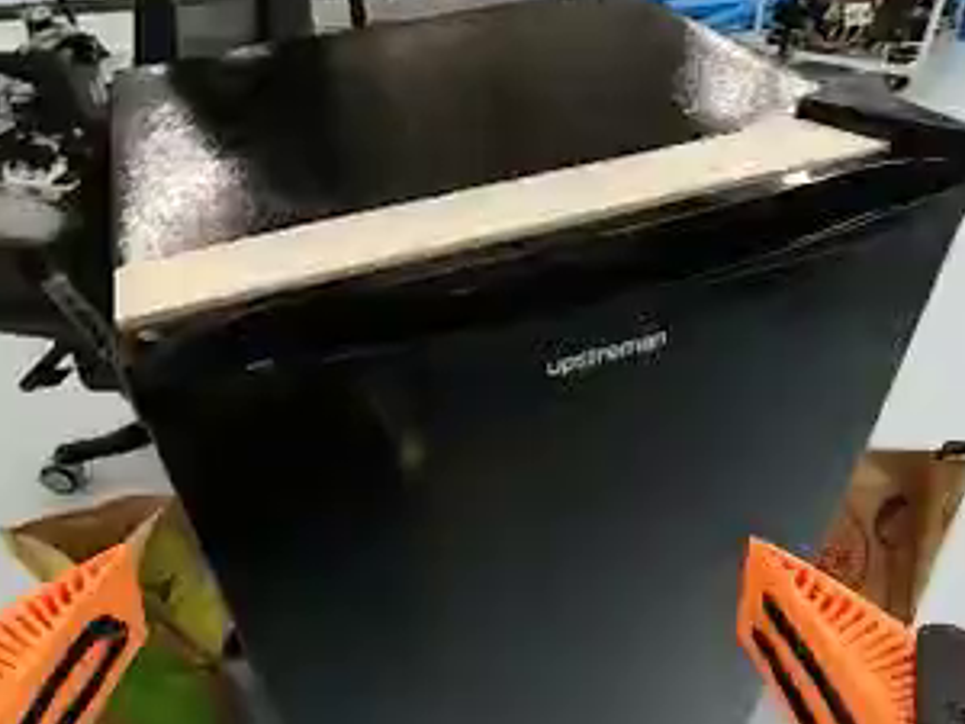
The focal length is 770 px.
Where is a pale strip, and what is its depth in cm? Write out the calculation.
Pixel: (484, 220)
Endpoints: (116, 306), (849, 135)
Apparent span = √((849 - 116)² + (306 - 135)²) = 753 px
Actual span ≈ 41.1 cm
Distance = focal length · actual span / apparent span = 770 · 41.1 / 753 = 42.0 cm
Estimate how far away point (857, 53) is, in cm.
251.6
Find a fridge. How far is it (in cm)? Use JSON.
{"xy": [496, 561], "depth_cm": 49.4}
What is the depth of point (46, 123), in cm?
217.6
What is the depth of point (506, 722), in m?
0.641
